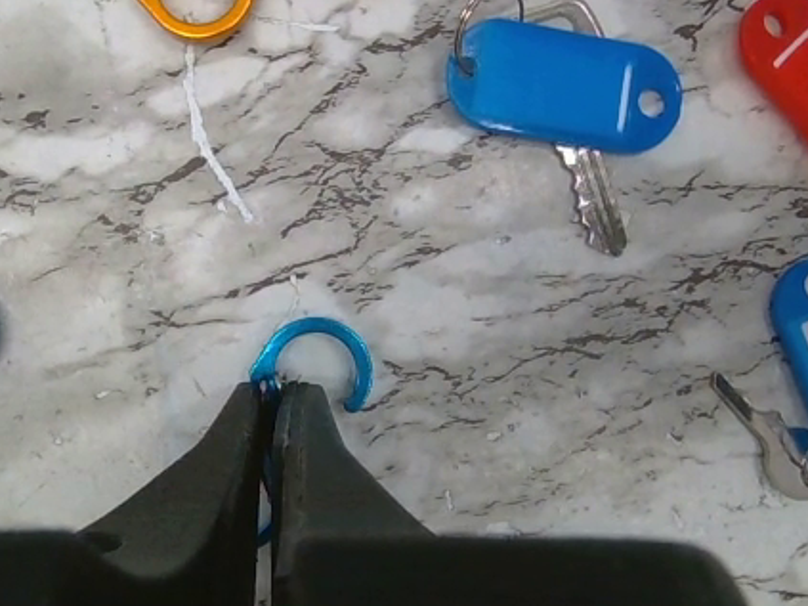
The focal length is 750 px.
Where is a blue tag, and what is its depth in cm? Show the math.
Location: (545, 83)
Edge pixels: (450, 65), (680, 111)
Size in pixels = sqrt((680 - 450)**2 + (111 - 65)**2) = 235 px
True size ~ 4.8 cm
Distance = focal length * true size / size in pixels = 750 * 4.8 / 235 = 15.3 cm
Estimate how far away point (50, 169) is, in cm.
15.0
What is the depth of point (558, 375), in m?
0.154
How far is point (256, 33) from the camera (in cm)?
15.1
